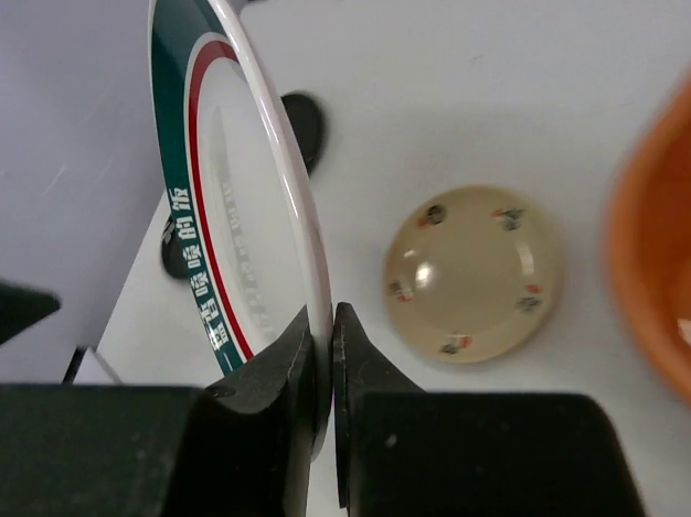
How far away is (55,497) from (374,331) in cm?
38.6

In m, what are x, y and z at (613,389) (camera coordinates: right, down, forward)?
(0.178, 0.088, 0.283)

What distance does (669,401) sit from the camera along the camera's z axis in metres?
0.264

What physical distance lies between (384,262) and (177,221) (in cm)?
20.3

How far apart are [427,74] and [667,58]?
211 mm

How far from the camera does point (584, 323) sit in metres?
0.305

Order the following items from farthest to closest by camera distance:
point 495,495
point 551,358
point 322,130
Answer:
point 322,130
point 551,358
point 495,495

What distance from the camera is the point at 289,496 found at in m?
0.071

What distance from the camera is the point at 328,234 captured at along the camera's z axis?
482 mm

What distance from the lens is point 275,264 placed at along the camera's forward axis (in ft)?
0.681

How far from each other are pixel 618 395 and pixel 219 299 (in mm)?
264

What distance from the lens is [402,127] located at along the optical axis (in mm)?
459

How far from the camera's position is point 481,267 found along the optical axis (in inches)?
14.21

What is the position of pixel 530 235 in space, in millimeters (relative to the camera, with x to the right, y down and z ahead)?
(146, -18, 340)

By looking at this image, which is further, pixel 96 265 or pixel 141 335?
pixel 96 265

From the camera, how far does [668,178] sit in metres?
0.172

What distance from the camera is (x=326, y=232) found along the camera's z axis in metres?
0.486

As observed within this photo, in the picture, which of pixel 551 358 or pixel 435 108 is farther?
pixel 435 108

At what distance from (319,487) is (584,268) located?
30.9 cm

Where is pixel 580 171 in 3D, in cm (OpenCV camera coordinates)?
(18.4, -6.8, 33.7)

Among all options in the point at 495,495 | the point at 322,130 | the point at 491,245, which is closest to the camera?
the point at 495,495

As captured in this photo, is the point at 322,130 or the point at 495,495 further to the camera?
the point at 322,130

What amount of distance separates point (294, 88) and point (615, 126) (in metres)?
0.412
